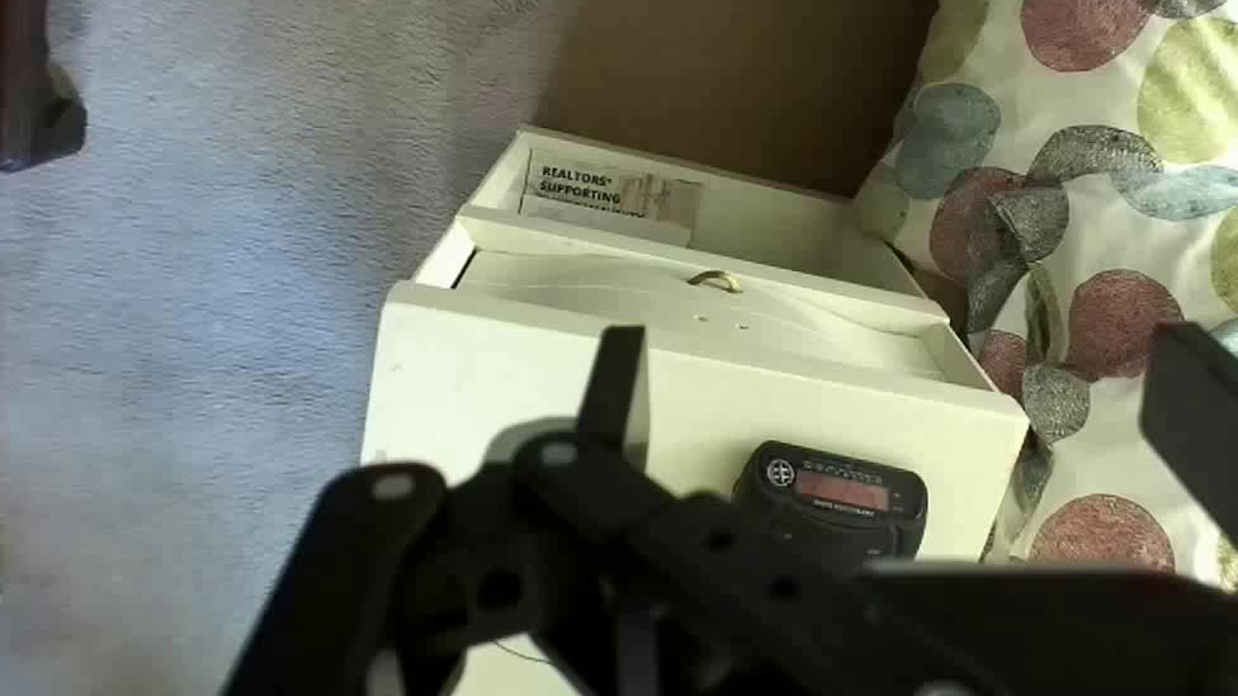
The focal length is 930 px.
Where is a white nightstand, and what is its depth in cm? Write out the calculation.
Position in the image: (818, 361)
Edges: (393, 290), (992, 386)
Size in pixels = √((992 - 393)² + (386 - 290)²) = 607 px
Actual size ≈ 44.9 cm
Distance = focal length · actual size / size in pixels = 930 · 44.9 / 607 = 68.8 cm
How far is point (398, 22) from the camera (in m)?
1.21
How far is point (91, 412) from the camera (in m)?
1.34
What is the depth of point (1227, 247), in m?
0.83
